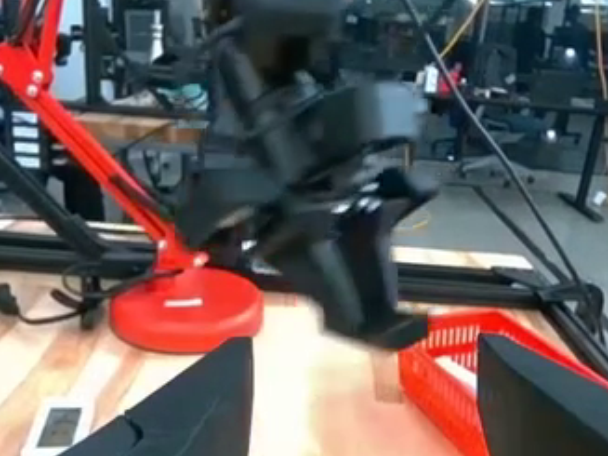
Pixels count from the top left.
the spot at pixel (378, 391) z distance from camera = 499 millimetres
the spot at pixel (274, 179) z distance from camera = 336 millimetres
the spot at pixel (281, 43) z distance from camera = 347 millimetres
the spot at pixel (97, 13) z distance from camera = 1758 millimetres
